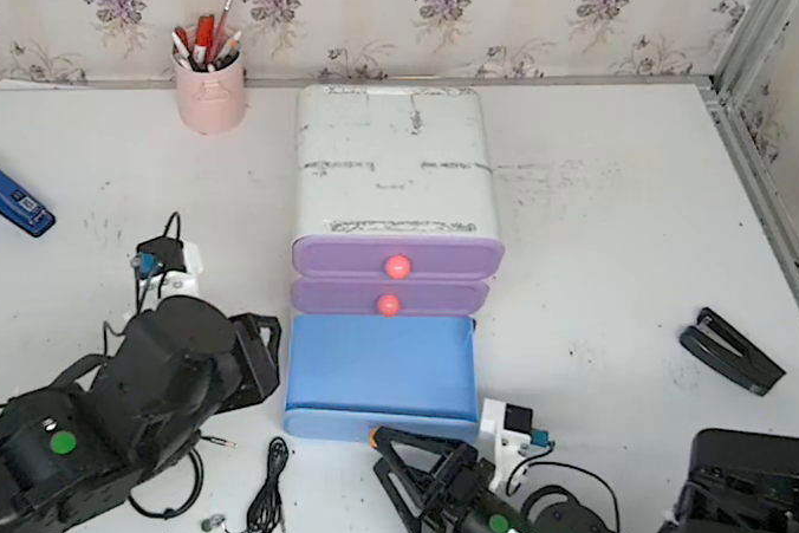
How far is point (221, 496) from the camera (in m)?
0.864
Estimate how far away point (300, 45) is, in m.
1.233
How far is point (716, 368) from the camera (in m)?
0.948
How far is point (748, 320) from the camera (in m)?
1.008
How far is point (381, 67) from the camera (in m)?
1.262
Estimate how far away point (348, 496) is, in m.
0.865
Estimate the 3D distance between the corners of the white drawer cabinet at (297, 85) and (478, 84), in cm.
18.9
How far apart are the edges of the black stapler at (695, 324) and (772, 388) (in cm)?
9.7
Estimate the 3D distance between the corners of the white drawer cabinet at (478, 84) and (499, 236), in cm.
17.9
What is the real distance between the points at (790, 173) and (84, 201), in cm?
93.3
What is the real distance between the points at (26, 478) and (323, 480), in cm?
43.1
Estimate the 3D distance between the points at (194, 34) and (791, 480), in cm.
83.8
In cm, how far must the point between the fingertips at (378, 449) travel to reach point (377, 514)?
9.9
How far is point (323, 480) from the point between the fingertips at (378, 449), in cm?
11.2
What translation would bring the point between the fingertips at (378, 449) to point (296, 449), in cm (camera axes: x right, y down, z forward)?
-7.5, 3.2, 9.6
